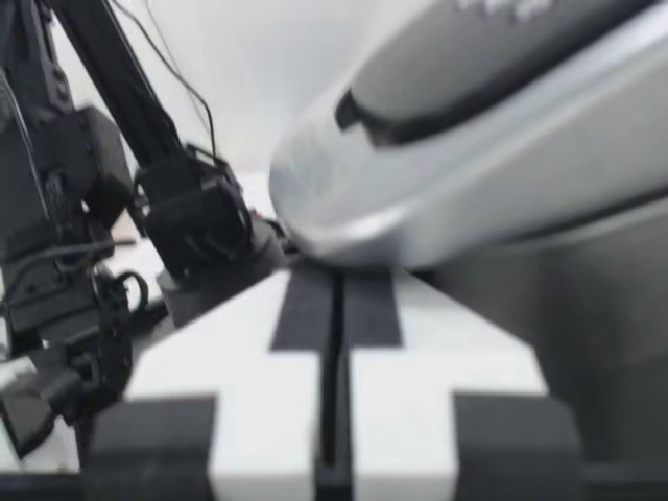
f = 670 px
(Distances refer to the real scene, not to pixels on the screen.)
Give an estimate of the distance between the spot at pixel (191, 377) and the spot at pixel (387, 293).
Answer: ~1.3 inches
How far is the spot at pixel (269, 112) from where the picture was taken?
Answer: Roughly 34.8 inches.
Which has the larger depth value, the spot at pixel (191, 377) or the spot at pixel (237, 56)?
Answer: The spot at pixel (237, 56) is the farther one.
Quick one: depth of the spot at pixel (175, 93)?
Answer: It's 34.9 inches away.
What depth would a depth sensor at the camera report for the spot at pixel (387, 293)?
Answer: It's 3.6 inches away.
